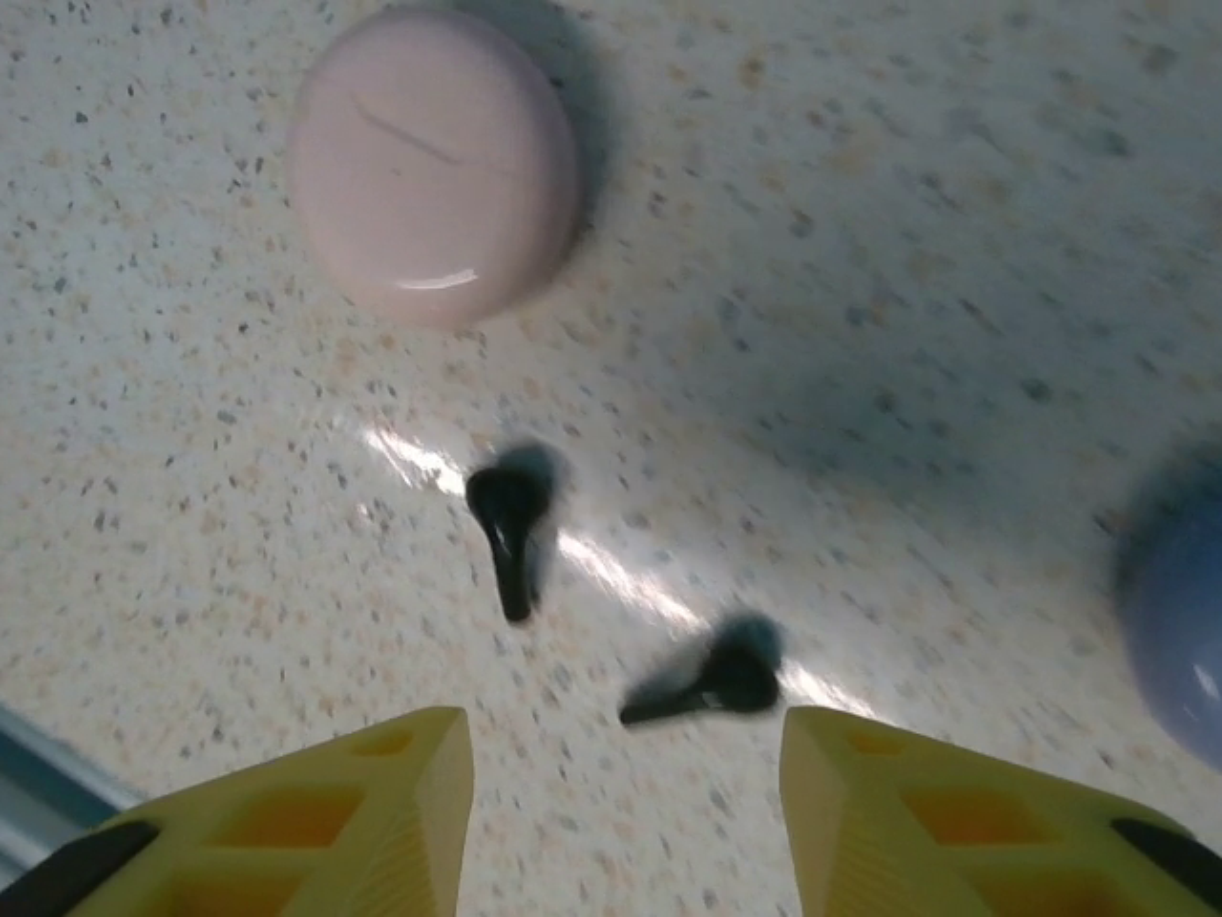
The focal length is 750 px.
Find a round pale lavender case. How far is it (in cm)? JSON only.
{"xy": [430, 138], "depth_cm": 11.2}
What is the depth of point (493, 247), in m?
0.116
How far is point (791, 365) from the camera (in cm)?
12.7
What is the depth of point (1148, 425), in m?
0.115
